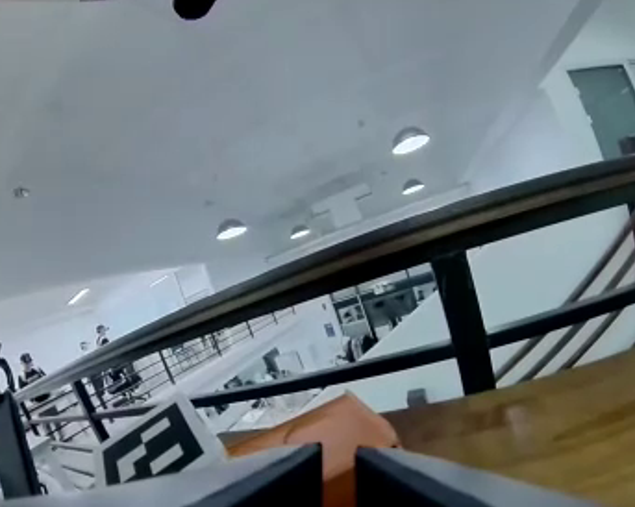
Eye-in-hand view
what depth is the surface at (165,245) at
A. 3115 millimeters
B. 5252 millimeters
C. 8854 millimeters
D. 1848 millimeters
B
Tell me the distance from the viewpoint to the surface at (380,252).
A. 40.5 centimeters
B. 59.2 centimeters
A
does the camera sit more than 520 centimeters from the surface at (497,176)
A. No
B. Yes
A
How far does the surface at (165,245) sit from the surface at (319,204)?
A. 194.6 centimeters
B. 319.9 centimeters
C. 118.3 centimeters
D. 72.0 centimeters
B
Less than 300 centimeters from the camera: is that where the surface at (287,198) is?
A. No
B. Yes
A
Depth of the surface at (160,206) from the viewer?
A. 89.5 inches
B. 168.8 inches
B
